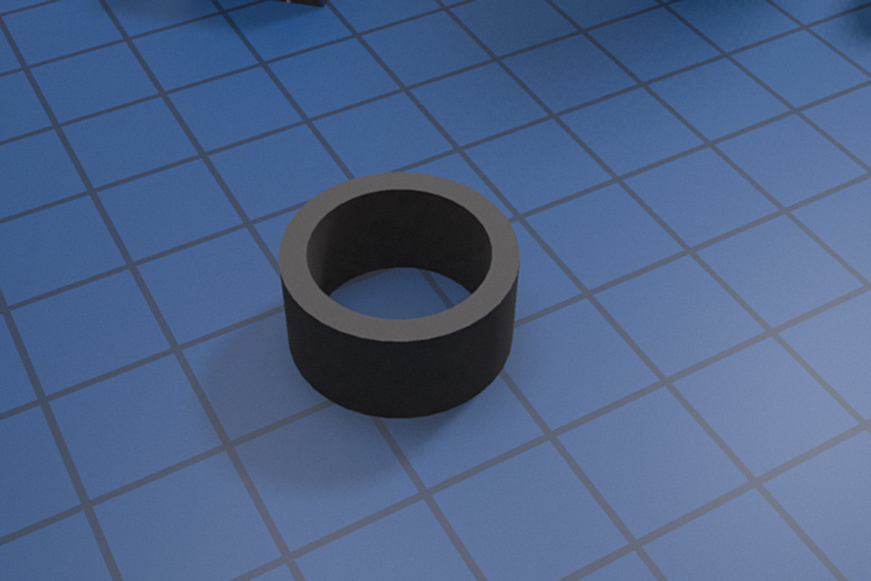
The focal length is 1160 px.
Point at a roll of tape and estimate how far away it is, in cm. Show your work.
Pixel: (399, 238)
Endpoints: (399, 172), (399, 418)
Apparent size = 418 - 172 = 246 px
Real size ≈ 10.8 cm
Depth = focal length · real size / apparent size = 1160 · 10.8 / 246 = 50.9 cm
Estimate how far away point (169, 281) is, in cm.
52.8
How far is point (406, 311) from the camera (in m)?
0.52
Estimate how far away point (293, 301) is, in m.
0.46
